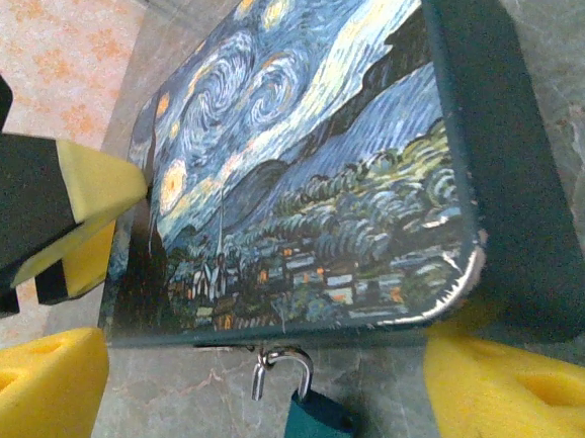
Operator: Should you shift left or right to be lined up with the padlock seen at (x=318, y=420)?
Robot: right
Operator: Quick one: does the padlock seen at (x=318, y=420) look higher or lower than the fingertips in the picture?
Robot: lower
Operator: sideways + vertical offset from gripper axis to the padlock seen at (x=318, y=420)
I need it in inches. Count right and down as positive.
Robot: [0.7, 2.3]
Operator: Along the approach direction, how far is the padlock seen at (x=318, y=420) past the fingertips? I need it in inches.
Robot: 0.9
